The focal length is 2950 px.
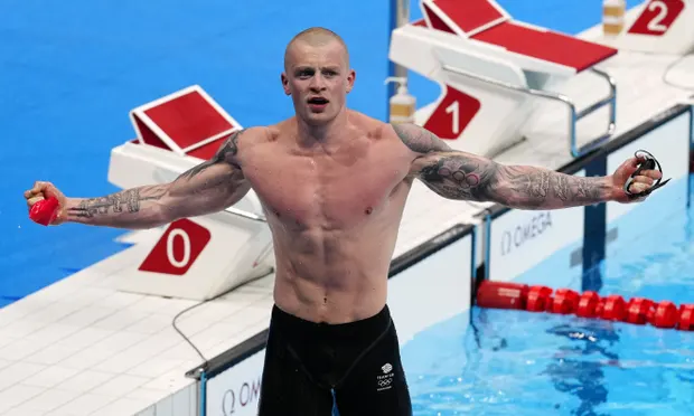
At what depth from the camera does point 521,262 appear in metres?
14.5

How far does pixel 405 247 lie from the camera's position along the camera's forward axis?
1301 cm

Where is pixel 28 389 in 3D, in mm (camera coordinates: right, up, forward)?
(-1080, -617, 10016)

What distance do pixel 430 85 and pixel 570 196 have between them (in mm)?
12447

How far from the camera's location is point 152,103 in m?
12.1

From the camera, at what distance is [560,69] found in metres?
14.6

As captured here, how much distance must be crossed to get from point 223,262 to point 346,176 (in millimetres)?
4141

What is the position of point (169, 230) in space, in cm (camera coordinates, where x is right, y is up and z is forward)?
(-71, -9, 1174)

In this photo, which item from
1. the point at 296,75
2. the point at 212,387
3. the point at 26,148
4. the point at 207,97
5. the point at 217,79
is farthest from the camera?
the point at 217,79

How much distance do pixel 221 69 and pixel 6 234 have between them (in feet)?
19.1

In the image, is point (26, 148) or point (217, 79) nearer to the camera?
point (26, 148)

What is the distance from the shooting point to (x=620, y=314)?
13.2 metres

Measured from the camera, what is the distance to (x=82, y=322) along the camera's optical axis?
37.0 feet

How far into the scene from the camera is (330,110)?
7195mm

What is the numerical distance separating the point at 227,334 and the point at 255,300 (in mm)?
777

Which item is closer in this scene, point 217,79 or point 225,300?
point 225,300

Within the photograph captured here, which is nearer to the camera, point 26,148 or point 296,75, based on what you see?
point 296,75

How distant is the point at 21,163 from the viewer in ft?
51.5

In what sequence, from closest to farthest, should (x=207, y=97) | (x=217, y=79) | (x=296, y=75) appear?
(x=296, y=75) < (x=207, y=97) < (x=217, y=79)

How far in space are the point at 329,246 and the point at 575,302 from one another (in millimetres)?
5848

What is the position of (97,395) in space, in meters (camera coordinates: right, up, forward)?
(-0.83, -0.63, 9.90)

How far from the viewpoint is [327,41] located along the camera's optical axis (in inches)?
285

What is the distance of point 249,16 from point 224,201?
47.4ft
